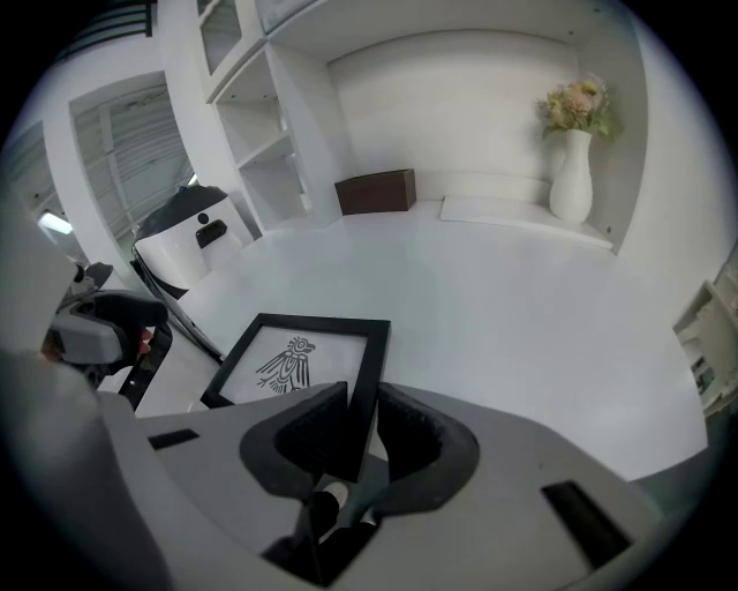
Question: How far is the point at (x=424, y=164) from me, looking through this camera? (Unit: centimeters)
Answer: 42 centimeters

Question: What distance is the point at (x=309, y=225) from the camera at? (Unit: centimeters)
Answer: 46 centimeters

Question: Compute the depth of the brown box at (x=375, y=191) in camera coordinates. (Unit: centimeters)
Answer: 41 centimeters

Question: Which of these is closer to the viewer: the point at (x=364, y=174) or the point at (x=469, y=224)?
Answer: the point at (x=469, y=224)

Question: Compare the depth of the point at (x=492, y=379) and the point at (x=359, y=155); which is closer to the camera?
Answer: the point at (x=492, y=379)

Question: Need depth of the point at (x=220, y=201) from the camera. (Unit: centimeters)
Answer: 64 centimeters

